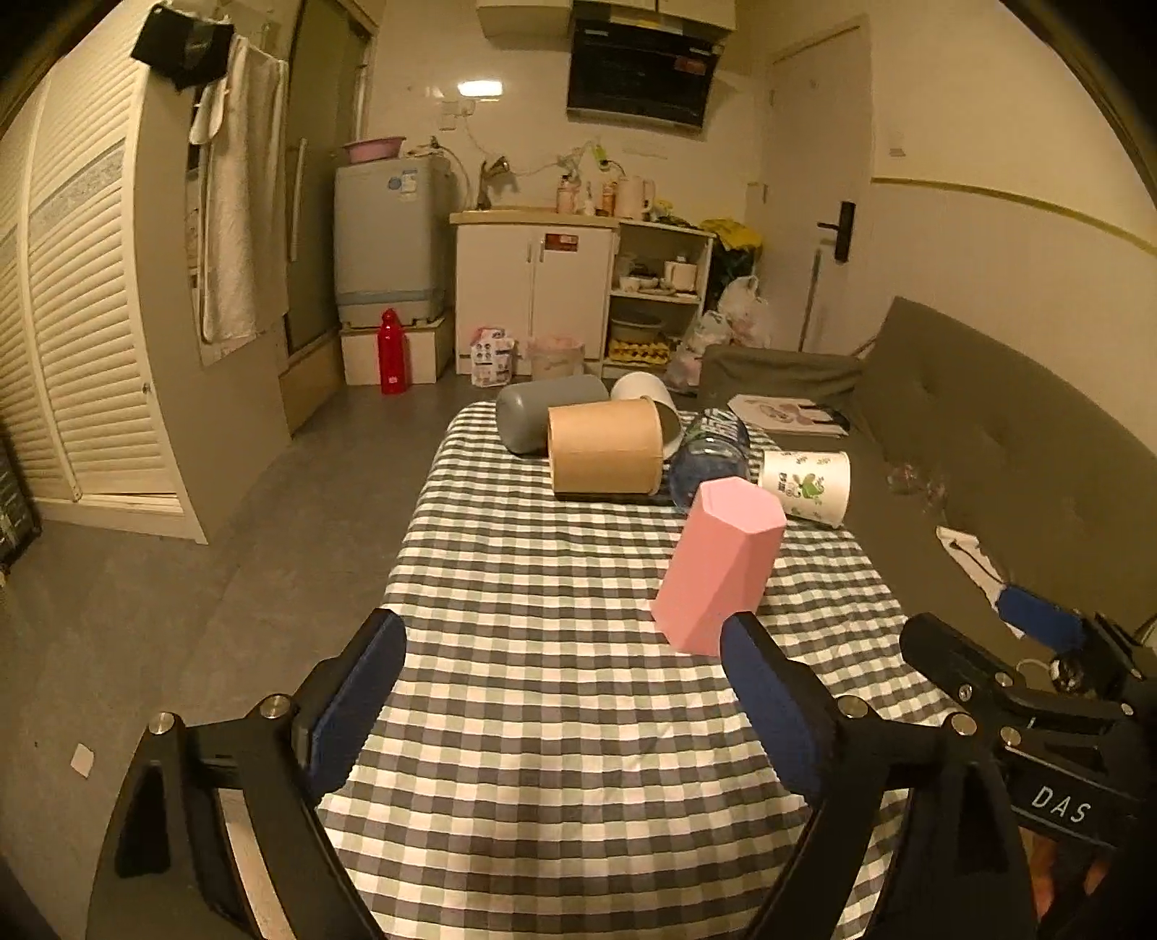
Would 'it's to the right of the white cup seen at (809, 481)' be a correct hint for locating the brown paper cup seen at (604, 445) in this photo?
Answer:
No.
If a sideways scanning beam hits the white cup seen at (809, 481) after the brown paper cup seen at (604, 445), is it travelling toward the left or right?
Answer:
Right.
